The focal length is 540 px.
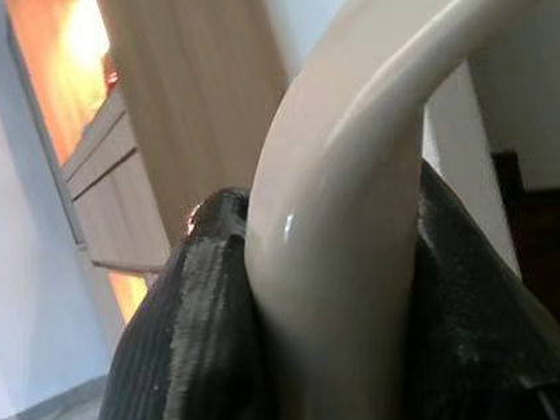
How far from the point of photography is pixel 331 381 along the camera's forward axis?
0.066 metres

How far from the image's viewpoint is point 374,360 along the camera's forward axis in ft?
0.212

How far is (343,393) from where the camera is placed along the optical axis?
6.7 cm

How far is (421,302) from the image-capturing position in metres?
0.062

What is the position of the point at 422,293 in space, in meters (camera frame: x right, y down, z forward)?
(0.016, 0.010, 0.062)

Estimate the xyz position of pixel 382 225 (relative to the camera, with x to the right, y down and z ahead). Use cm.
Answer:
(1.1, 0.2, 5.8)

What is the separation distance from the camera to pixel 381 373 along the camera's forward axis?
0.066 meters

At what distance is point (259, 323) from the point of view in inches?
2.58

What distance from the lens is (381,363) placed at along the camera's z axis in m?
0.065

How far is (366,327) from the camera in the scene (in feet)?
0.205

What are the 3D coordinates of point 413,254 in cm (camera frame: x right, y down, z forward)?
(1.5, 0.5, 6.2)

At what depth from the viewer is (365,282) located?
60 millimetres
